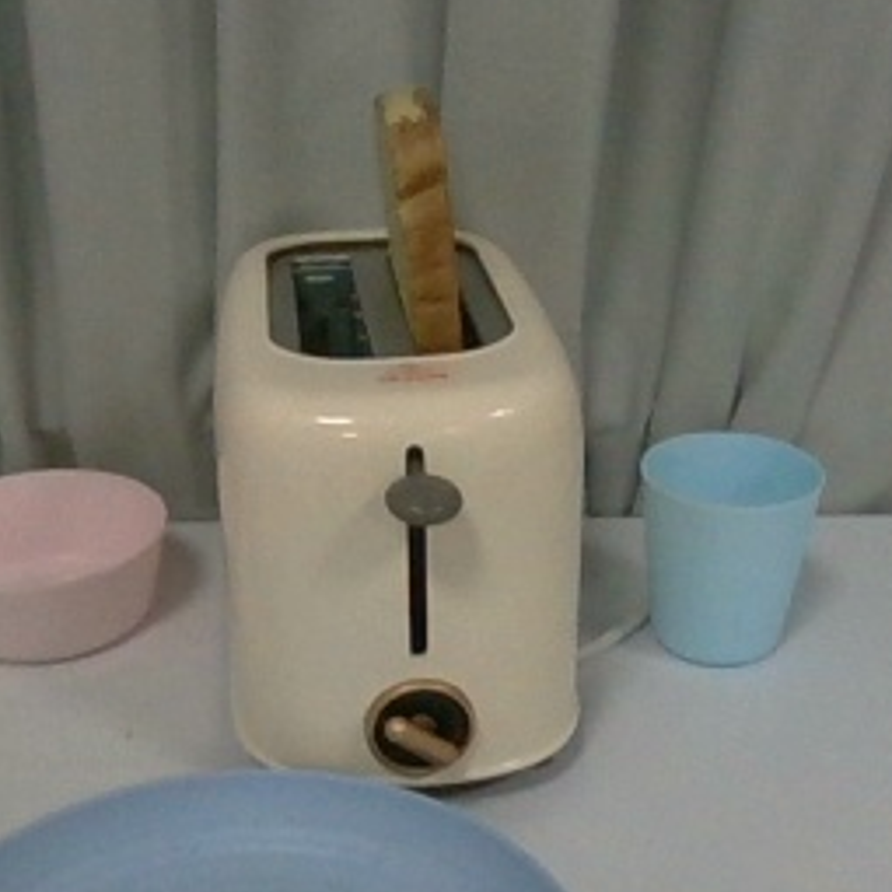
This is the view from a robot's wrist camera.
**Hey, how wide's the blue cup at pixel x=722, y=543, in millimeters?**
66 millimeters.

